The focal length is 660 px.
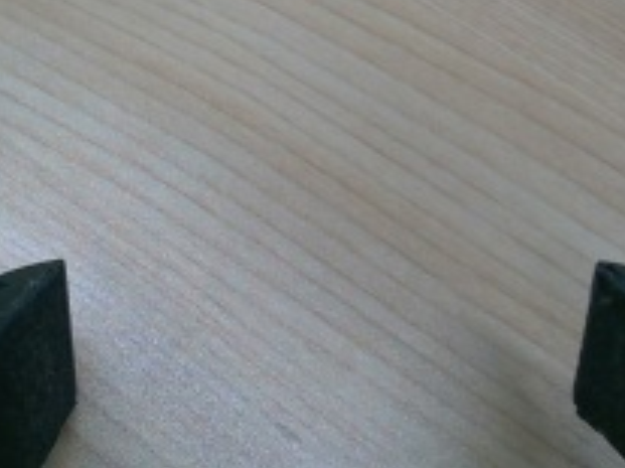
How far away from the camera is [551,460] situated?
0.354 feet

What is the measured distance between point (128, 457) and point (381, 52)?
98 mm

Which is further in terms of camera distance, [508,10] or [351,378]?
[508,10]

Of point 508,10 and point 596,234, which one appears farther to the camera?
point 508,10

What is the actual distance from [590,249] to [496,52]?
1.97 inches

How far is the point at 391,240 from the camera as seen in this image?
4.84 inches

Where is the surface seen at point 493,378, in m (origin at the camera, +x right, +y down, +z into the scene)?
(0.030, 0.025, 0.113)

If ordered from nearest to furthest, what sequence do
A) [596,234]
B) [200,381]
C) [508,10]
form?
[200,381], [596,234], [508,10]

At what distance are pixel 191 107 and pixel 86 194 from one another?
28mm

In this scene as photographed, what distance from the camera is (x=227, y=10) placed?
0.145 meters

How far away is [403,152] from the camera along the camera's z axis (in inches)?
5.24

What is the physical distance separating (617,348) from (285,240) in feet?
0.187

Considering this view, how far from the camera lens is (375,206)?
12.6 centimetres

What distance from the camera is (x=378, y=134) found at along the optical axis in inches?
5.29

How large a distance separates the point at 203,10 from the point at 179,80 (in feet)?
0.067

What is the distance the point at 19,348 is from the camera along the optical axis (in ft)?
0.233

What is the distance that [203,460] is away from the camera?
9.9 cm

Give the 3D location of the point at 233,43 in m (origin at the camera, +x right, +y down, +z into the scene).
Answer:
(-0.017, -0.041, 0.140)

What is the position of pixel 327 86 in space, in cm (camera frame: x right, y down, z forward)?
(0.3, -3.1, 13.9)

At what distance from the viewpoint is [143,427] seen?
100 mm

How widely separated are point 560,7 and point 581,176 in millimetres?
49

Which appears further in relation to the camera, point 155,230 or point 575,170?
point 575,170

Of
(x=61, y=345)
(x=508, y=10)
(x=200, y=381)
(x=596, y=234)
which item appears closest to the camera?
(x=61, y=345)
